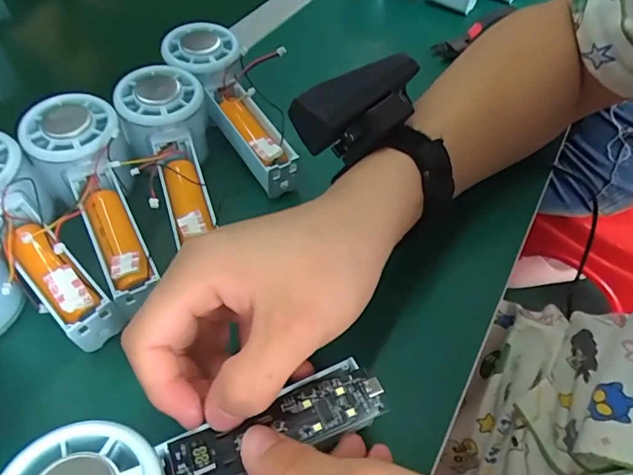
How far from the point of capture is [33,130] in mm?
292

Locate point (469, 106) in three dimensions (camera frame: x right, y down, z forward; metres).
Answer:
(0.091, -0.078, 0.286)

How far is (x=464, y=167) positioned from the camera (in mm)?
291

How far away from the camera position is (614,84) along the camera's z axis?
1.011ft

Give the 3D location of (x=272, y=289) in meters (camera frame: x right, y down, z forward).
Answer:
(-0.018, 0.021, 0.194)

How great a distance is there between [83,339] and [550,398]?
34.0 cm

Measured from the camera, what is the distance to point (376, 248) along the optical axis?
0.709ft

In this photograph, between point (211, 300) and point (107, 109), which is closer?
point (211, 300)

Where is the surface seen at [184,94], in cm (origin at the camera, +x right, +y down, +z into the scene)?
(-8.7, -9.5, 31.8)

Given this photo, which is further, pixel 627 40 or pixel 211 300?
pixel 627 40

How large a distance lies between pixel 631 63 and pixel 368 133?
0.176m

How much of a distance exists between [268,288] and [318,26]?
414mm

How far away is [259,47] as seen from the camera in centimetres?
47.5

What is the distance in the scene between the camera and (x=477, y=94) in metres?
0.292

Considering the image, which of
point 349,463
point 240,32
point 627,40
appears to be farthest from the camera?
point 240,32

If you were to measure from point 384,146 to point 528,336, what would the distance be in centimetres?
25.7

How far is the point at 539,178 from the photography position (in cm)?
34.7

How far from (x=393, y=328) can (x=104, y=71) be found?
1048 mm

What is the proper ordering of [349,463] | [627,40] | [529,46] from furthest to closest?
[529,46] > [627,40] > [349,463]

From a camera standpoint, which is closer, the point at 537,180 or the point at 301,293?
the point at 301,293

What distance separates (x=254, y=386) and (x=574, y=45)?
11.79 inches

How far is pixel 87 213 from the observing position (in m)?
0.286

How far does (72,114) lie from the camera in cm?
30.1
